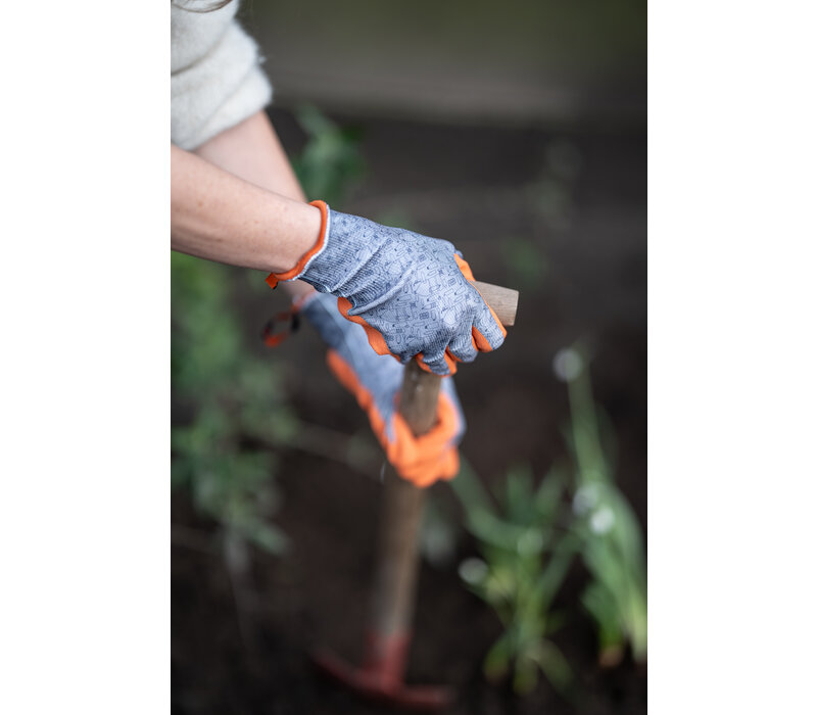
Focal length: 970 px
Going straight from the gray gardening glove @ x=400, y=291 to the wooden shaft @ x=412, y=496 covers 353 millimeters.
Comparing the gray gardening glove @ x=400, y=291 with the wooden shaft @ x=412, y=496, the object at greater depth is the wooden shaft.
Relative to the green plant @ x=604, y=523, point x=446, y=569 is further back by 218 millimeters.
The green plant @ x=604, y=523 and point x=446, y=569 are 305 millimeters apart.
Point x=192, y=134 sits 849 millimeters from the camera.
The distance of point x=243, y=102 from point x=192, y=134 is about 53 millimeters.
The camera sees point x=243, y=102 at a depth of 856 millimeters.
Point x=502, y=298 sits 836 millimeters from the camera.
